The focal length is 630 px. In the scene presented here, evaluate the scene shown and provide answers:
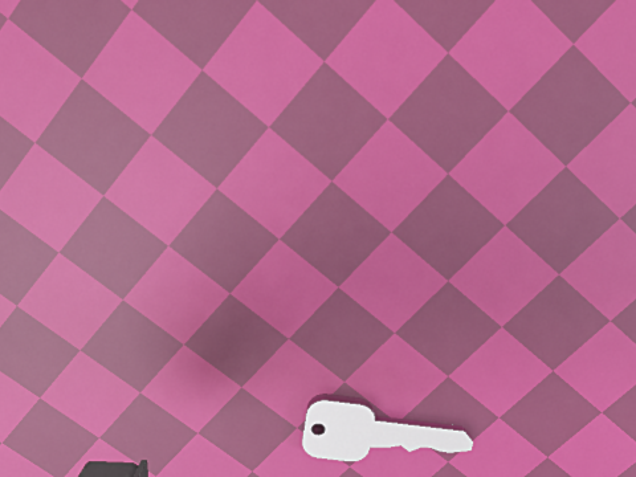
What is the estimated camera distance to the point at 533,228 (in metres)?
0.154

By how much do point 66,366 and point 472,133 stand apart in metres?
0.120

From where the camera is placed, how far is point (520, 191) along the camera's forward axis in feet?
0.496

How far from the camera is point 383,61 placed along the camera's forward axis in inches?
5.57

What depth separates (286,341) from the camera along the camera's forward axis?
16.5cm

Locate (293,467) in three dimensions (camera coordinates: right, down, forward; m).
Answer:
(-0.007, 0.065, 0.178)

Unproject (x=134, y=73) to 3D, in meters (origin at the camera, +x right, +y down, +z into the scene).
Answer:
(-0.042, -0.037, 0.143)

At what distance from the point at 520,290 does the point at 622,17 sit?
0.220 ft

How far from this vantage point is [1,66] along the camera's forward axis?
14.3 centimetres

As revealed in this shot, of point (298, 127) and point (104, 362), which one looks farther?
point (104, 362)

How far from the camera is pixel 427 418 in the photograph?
0.566 feet

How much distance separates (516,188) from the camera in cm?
15.1

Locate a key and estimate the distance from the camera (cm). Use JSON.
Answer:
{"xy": [367, 431], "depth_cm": 17.0}

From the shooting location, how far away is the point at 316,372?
16.8cm

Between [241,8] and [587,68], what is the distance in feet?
0.256

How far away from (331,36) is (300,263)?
0.055m
